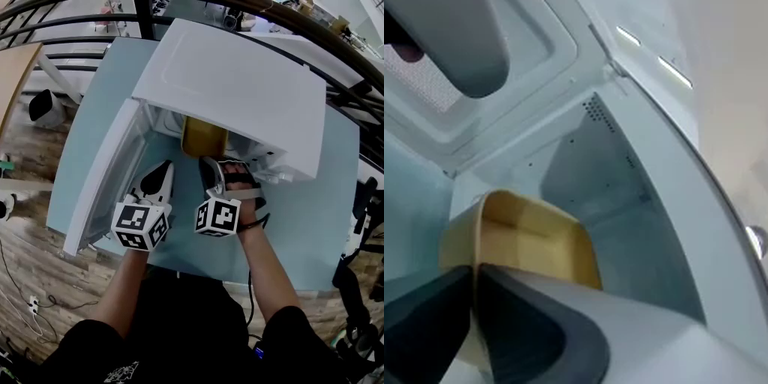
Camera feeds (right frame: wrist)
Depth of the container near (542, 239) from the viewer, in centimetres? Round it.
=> About 22 centimetres
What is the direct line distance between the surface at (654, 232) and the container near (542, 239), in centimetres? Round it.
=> About 25 centimetres
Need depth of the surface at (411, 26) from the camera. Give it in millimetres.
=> About 43 millimetres
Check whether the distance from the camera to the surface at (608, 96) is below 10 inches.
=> Yes
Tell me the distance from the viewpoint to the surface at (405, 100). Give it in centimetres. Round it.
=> About 18 centimetres
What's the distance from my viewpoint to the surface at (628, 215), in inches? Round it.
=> About 17 inches
